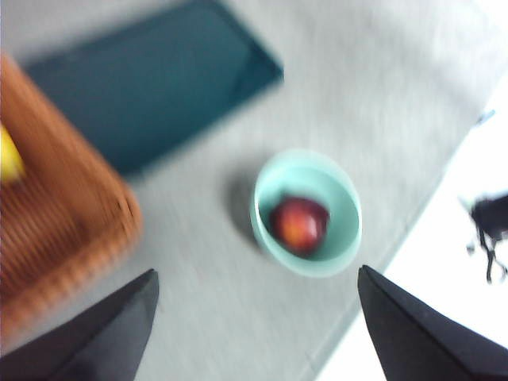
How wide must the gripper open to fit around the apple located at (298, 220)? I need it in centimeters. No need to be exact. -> 6 cm, roughly.
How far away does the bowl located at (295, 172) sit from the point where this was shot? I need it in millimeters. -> It's 400 mm away.
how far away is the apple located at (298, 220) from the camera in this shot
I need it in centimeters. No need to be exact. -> About 35 cm.
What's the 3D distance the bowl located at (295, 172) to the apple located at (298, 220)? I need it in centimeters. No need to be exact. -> The distance is about 7 cm.
